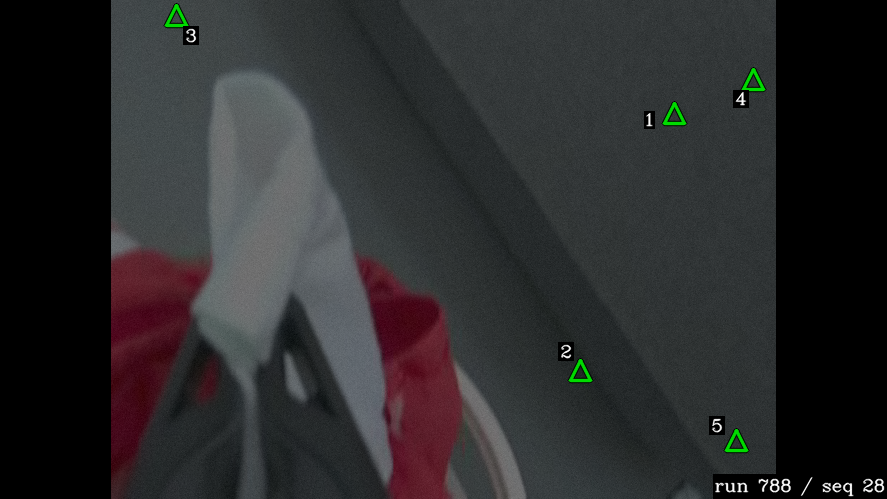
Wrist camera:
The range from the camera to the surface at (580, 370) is 55.7 cm.
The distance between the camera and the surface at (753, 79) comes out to 34.9 cm.
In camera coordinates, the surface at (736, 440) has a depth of 42.0 cm.
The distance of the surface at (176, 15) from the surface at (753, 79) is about 39.8 cm.
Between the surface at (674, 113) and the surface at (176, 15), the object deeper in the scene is the surface at (176, 15).
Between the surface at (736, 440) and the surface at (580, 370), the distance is 14.8 cm.
